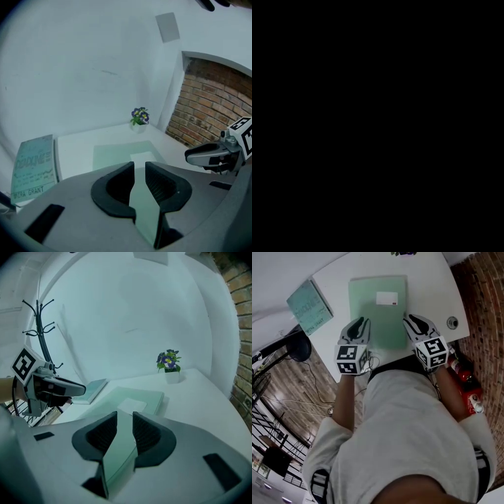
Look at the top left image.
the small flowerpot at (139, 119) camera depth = 38.2 cm
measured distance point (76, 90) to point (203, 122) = 84.9 cm
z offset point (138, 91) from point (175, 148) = 11.4 cm
